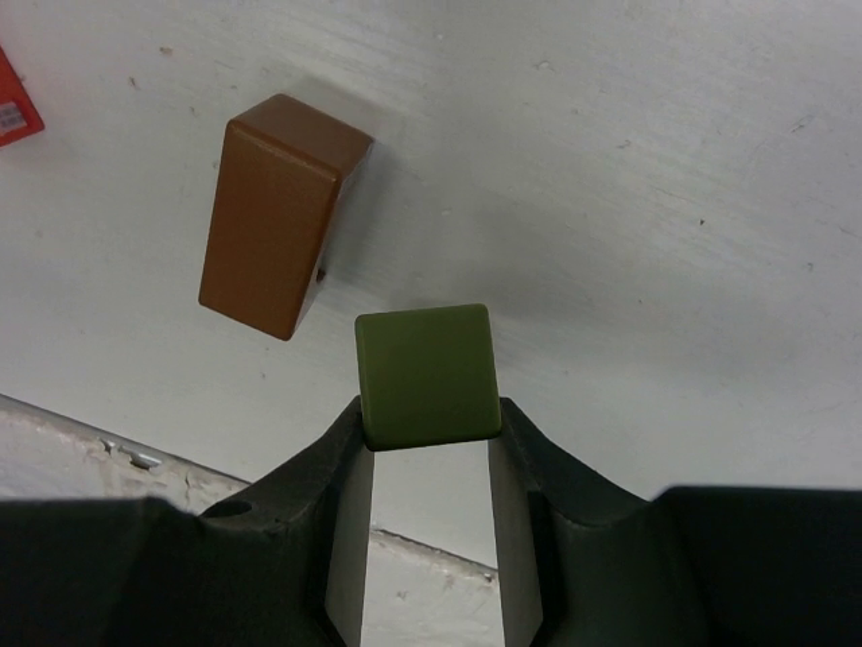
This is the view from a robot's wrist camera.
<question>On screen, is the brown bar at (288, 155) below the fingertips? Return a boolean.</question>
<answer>false</answer>
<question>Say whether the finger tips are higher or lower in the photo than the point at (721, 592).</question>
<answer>higher</answer>
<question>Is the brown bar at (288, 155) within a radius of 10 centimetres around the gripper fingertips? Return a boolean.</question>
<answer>true</answer>
